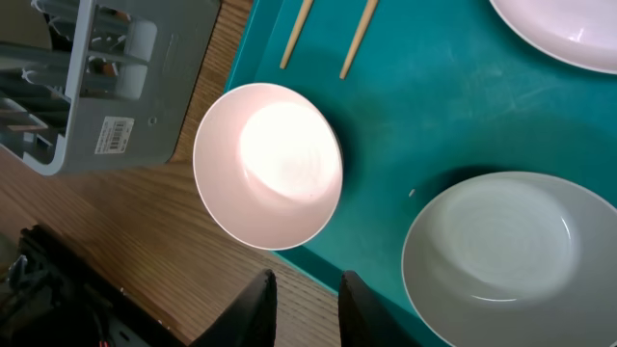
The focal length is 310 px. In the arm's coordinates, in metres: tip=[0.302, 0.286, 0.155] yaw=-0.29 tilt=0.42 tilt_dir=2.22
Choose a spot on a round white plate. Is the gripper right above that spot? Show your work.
Round white plate: at (569, 27)
Where the gripper would land: (375, 182)
Offset right in the image ≈ 0.106 m
Offset up in the image ≈ 0.103 m
Image right, in the arm's axes = (cos(yaw), sin(yaw)) = (cos(-0.29), sin(-0.29)) = (0.958, -0.286)
Image up, in the arm's axes = (-sin(yaw), cos(yaw)) = (0.286, 0.958)
Move = offset right * image right + offset up * image up = 0.106 * (0.958, -0.286) + 0.103 * (0.286, 0.958) = (0.131, 0.068) m
New position = tip + move = (0.302, 0.286) + (0.131, 0.068) = (0.433, 0.354) m
Length of the move = sqrt(0.131^2 + 0.068^2) = 0.148 m
Lined up (within 0.02 m)? 0.148 >= 0.02, so no
